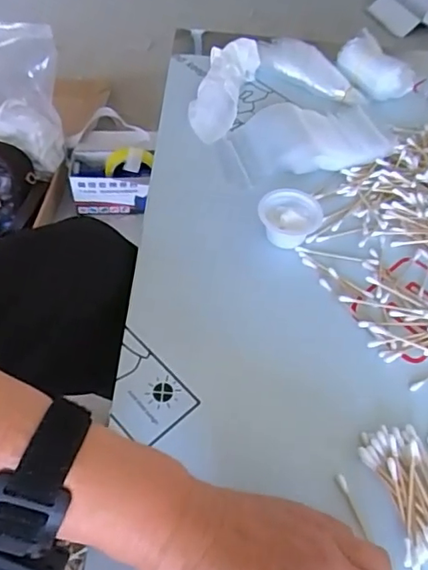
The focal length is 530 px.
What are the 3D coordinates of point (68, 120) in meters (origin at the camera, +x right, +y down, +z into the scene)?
(-0.348, -0.397, 1.288)

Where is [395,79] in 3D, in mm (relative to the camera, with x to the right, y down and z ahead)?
(197, -224, 555)

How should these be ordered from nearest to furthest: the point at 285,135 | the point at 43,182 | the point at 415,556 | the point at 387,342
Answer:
the point at 415,556 < the point at 387,342 < the point at 285,135 < the point at 43,182

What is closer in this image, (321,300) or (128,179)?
(321,300)

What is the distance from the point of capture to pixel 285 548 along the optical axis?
25.7cm

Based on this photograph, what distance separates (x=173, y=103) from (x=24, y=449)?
456mm

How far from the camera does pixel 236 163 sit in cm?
51.6

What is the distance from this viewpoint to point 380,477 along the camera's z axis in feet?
1.117

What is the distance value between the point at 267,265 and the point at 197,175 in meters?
0.131

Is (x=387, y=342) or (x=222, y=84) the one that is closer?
(x=387, y=342)

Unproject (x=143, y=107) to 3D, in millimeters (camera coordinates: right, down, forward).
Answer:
(-160, -410, 1218)

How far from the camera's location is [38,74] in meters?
0.909

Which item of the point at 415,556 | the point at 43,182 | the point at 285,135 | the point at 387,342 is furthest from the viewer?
the point at 43,182

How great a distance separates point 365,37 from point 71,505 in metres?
0.553

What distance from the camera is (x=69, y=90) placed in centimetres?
129.4

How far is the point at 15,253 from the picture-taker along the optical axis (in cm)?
41.4

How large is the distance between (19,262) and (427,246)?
0.338 meters

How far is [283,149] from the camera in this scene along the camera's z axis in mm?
505

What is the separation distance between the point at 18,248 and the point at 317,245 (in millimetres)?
243

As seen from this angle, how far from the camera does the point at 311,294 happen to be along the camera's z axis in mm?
430

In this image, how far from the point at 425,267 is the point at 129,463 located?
0.302m

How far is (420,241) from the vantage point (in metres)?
0.457

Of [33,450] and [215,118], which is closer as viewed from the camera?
[33,450]
